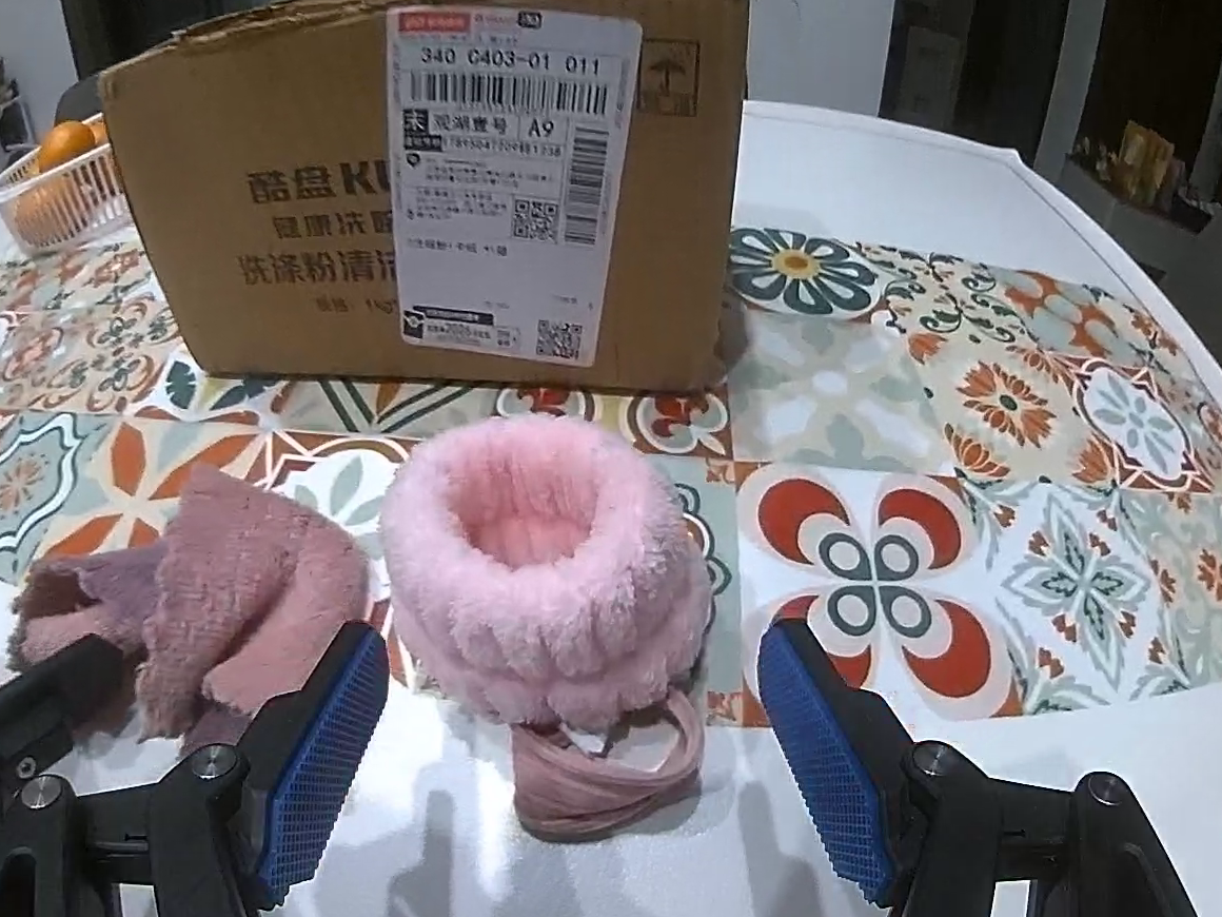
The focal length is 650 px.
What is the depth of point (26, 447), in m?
0.246
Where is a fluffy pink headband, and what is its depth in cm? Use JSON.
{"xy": [564, 635], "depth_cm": 12.0}
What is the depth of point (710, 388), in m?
0.255
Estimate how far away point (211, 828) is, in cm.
6.1
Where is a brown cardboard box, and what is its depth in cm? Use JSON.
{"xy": [248, 102], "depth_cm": 17.2}
